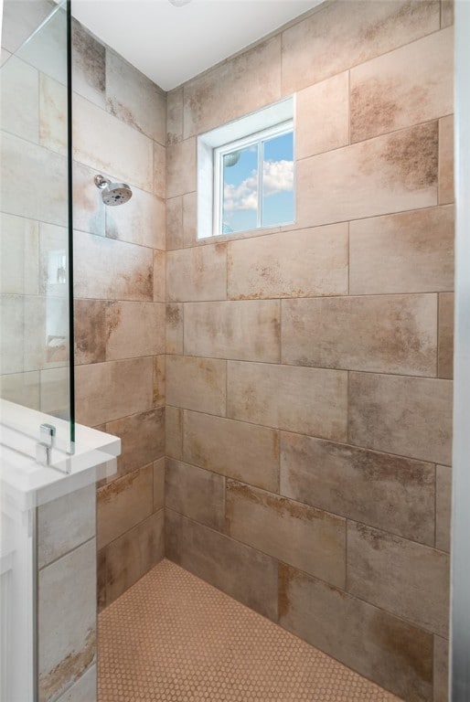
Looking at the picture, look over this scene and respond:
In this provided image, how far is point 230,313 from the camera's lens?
170cm

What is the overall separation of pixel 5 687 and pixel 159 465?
3.89 feet

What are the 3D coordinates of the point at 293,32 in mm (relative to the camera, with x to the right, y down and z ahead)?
(244, -1342, 1485)

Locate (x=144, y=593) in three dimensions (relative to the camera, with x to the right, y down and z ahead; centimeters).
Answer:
(-46, 122, 177)

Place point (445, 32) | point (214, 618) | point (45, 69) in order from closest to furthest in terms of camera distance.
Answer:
point (45, 69), point (445, 32), point (214, 618)

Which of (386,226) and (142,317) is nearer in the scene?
(386,226)

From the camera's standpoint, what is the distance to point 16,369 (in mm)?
887

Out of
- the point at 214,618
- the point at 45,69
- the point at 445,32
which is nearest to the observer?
the point at 45,69

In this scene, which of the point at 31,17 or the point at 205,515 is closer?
the point at 31,17

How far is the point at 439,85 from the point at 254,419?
143cm

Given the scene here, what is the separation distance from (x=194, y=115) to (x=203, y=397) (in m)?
1.45

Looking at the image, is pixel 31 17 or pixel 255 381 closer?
pixel 31 17

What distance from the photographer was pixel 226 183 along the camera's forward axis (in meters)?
1.94

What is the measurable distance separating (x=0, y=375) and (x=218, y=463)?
1135 millimetres

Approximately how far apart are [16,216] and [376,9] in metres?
1.47

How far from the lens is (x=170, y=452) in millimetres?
1983

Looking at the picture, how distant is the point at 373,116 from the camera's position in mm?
1309

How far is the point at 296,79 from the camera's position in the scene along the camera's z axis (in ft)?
4.86

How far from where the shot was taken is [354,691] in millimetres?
1338

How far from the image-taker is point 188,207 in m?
1.86

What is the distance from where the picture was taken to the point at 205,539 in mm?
1838

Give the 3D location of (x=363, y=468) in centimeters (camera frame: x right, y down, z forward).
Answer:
(50, 46, 137)

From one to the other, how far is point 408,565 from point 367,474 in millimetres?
336
